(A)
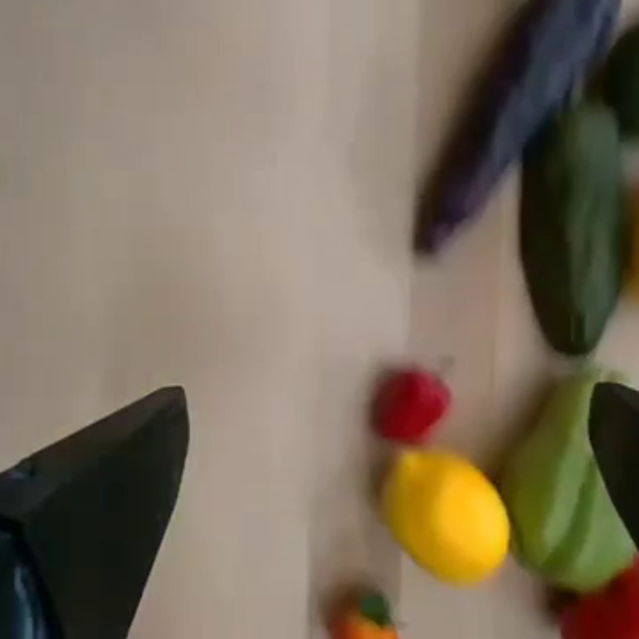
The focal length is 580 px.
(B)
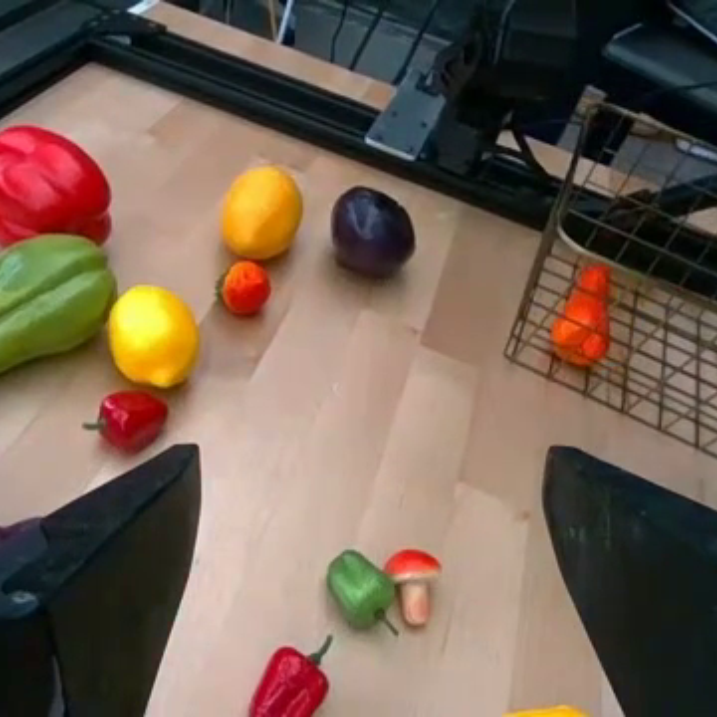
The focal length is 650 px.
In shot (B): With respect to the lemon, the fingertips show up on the right side of the frame.
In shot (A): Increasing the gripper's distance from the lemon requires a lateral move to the left.
